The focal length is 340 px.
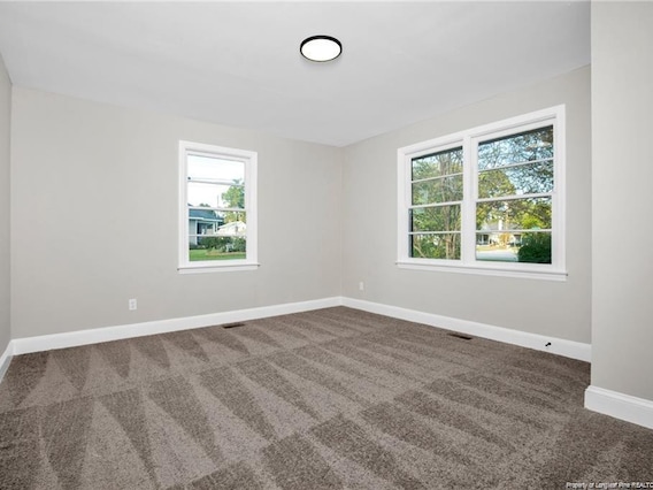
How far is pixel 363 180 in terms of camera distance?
527cm

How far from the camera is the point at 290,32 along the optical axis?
250 cm

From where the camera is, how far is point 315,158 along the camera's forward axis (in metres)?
5.40

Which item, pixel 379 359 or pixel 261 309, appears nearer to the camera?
pixel 379 359

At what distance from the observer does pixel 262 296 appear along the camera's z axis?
190 inches

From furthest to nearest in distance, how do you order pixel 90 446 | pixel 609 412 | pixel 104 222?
pixel 104 222
pixel 609 412
pixel 90 446

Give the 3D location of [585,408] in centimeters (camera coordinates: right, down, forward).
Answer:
(165, 104, 220)

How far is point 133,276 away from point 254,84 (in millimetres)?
2498

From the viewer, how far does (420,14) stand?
2.34 m

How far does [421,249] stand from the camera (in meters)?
4.58

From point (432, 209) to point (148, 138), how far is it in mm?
3563

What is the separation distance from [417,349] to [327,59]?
2767 mm

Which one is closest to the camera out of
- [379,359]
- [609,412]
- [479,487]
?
[479,487]

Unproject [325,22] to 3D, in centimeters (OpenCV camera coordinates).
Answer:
(-1, -155, 239)

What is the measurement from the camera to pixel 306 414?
212 cm

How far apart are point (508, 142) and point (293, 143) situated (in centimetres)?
290

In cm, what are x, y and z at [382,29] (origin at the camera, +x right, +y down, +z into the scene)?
(40, -157, 249)

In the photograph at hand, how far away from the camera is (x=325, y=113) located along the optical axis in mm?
4106

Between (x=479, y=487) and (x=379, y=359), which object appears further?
(x=379, y=359)

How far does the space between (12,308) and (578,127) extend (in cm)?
552

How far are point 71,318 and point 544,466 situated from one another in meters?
4.14

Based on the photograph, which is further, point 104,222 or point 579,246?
point 104,222

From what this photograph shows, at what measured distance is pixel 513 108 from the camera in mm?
3543
